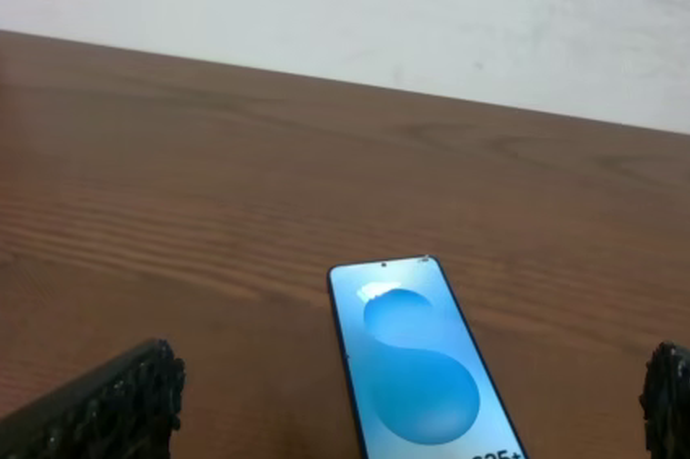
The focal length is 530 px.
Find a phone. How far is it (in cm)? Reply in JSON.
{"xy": [434, 424], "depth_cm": 25.4}
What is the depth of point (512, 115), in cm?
59.6
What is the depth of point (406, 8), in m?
0.569
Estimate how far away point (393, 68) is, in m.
0.605
